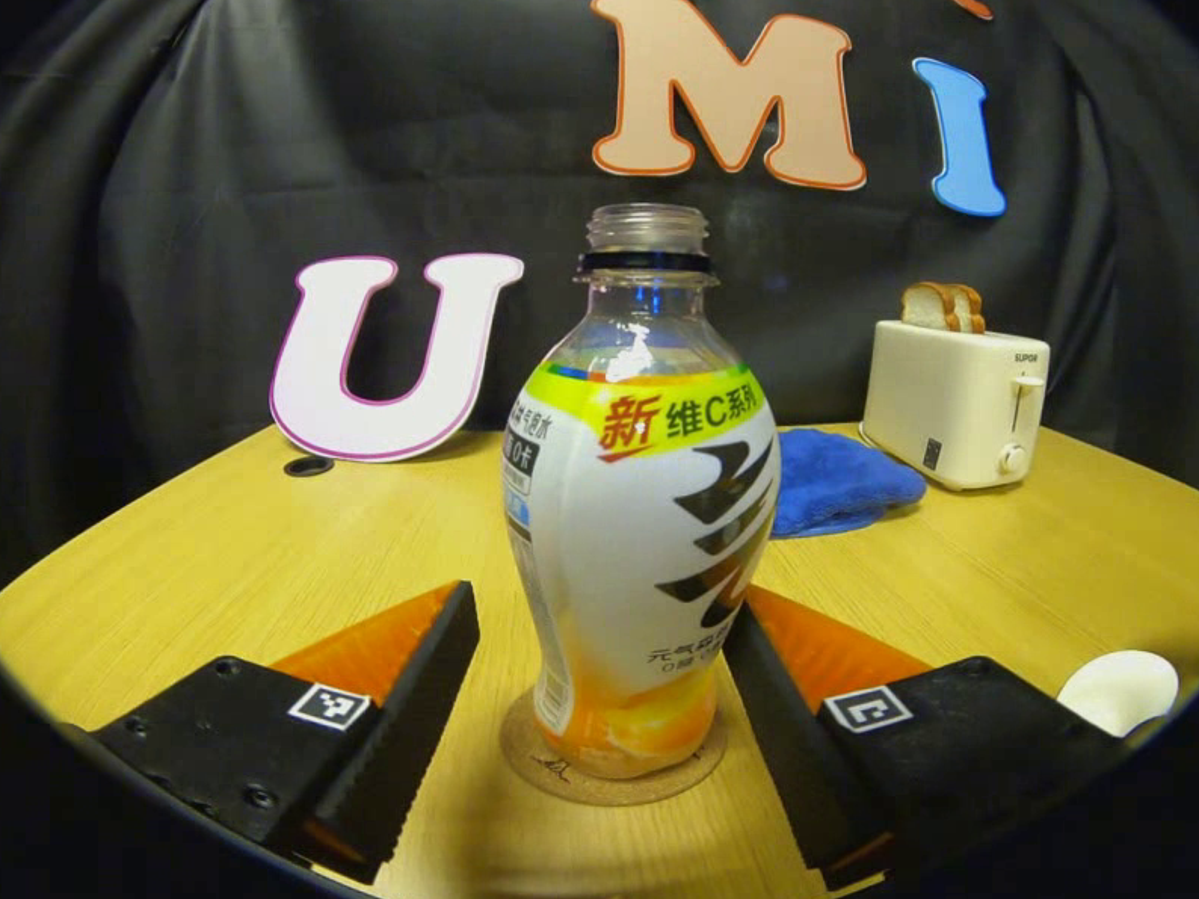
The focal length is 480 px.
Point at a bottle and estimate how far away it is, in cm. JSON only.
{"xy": [642, 443], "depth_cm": 8.3}
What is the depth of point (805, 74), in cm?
48.4
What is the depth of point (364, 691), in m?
0.076
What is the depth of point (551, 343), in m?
0.569
